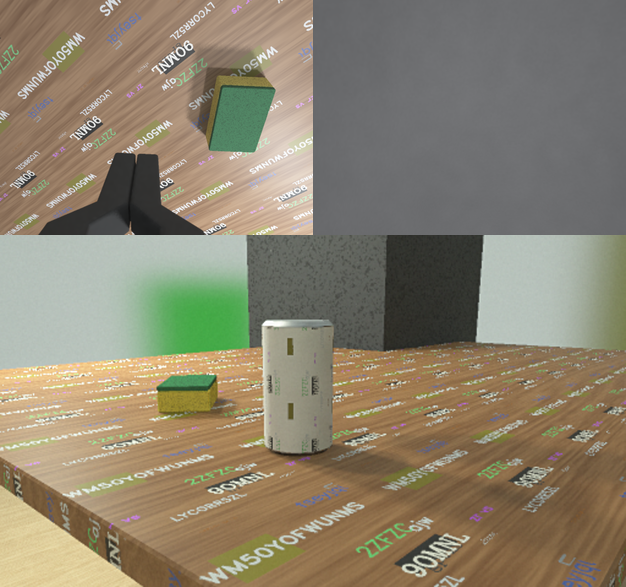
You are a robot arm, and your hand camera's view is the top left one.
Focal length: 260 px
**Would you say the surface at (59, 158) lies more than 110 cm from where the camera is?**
no

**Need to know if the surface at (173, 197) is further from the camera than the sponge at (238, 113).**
yes

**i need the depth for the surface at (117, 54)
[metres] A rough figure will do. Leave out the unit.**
0.33

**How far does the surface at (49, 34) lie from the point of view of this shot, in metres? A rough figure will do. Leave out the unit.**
0.31

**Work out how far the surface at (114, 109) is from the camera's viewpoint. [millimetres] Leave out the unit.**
371

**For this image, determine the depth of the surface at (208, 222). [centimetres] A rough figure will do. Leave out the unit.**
52

